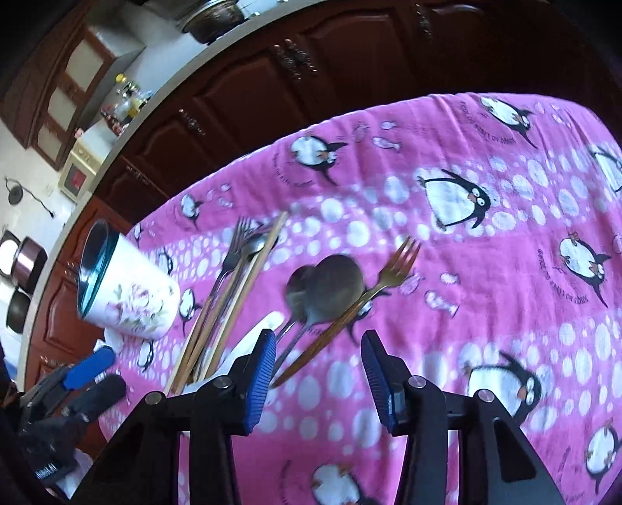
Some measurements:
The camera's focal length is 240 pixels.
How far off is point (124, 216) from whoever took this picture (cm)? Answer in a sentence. Point (124, 216) has a depth from the camera of 100.0 cm.
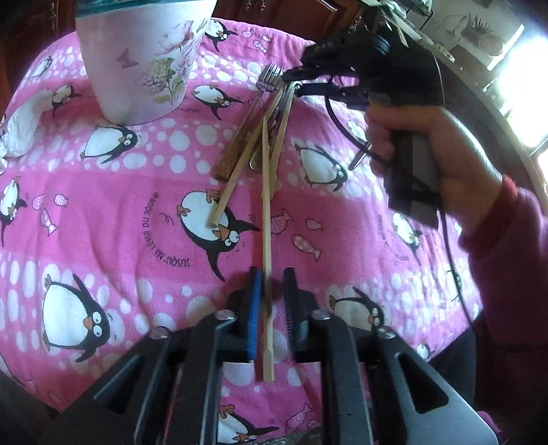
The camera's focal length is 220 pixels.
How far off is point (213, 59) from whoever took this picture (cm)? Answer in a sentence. Point (213, 59) has a depth from the camera of 20.9 cm.
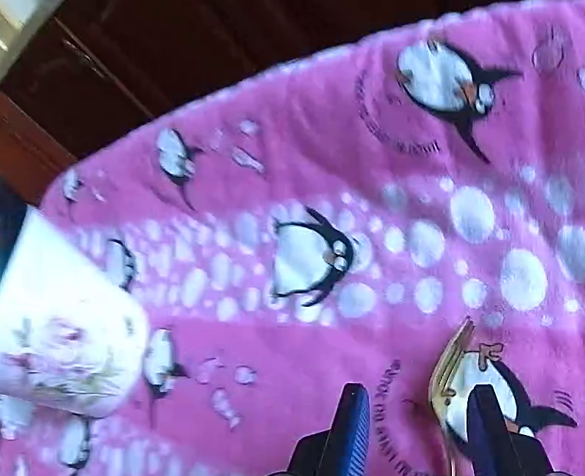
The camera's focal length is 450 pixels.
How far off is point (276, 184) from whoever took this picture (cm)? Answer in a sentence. Point (276, 184) has a depth from the camera of 24.9 cm.
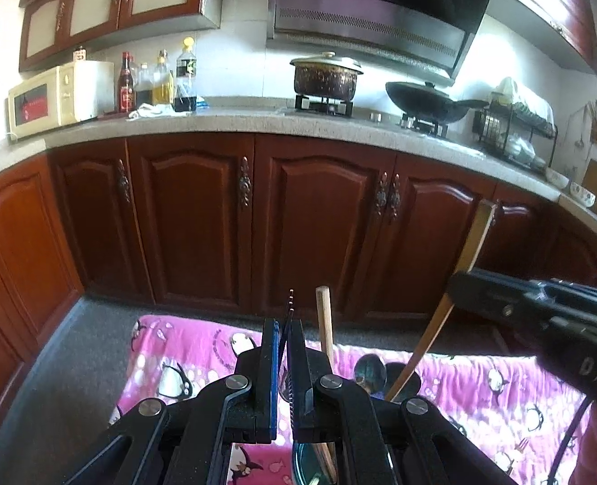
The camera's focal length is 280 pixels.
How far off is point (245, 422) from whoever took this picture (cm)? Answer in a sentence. Point (245, 422) has a depth from the camera of 6.3 cm.
